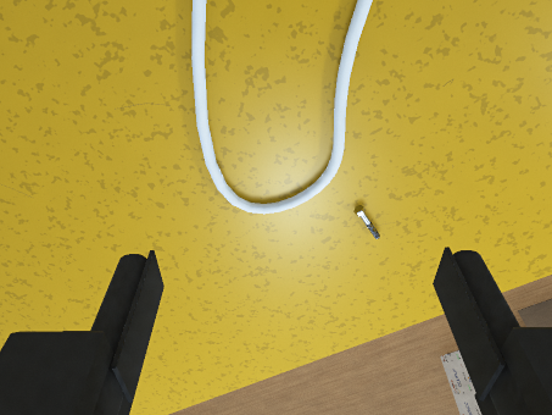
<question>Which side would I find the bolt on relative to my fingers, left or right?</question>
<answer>Right</answer>
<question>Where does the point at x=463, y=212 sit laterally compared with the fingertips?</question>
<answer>Right 11.4 cm</answer>
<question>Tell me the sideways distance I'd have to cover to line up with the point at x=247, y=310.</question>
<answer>Left 2.6 cm</answer>
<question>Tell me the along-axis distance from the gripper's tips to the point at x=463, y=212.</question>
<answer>Roughly 11.7 cm</answer>
